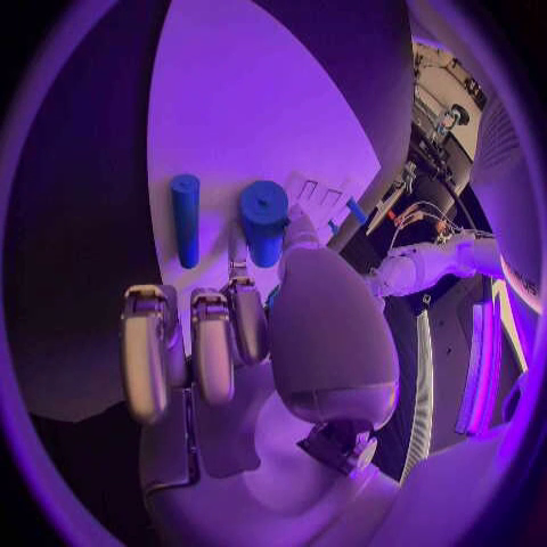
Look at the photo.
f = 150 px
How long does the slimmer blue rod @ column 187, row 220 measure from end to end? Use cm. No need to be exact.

5

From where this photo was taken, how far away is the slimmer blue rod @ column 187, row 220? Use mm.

70

